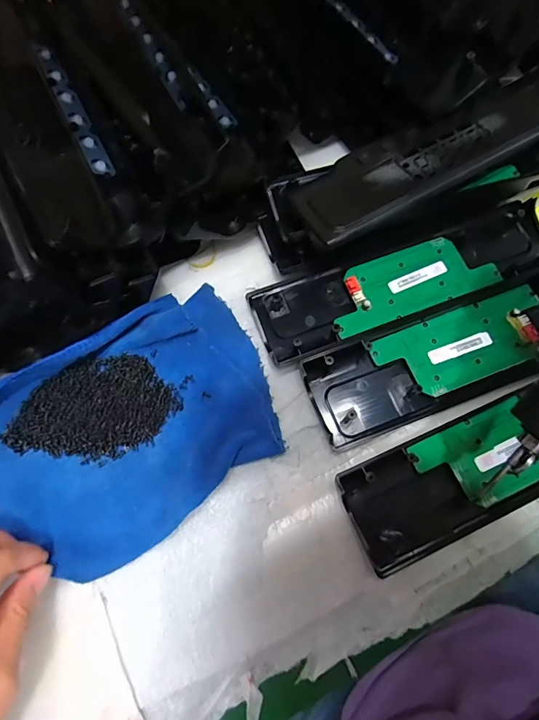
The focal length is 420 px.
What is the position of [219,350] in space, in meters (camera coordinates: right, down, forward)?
(-0.036, -0.007, 0.309)

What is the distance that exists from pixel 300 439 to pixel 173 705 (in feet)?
0.578

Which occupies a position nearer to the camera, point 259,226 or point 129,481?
point 129,481

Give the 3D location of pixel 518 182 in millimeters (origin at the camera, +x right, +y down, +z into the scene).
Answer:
(195, -139, 321)

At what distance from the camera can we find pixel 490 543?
27.3 centimetres

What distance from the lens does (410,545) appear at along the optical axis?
0.872 feet

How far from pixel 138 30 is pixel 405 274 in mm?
287

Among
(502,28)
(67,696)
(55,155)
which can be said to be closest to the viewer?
(67,696)

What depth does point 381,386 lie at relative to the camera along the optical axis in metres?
0.304

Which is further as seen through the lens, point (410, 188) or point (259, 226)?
point (259, 226)

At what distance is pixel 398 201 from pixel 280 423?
0.177 m

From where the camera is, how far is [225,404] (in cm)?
29.2

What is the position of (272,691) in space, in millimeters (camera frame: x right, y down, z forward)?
(2, 202, 253)

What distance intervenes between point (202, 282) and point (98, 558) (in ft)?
0.685

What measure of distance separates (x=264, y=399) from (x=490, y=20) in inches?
13.60

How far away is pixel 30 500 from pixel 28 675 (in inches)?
3.92

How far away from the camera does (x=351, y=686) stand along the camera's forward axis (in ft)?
1.341

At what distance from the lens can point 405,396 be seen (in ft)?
0.988

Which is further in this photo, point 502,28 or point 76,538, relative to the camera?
point 502,28

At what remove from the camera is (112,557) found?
268 mm

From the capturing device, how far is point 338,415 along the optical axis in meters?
0.299

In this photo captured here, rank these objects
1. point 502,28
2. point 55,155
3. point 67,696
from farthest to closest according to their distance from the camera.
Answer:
point 502,28, point 55,155, point 67,696

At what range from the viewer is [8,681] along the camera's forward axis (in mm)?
200
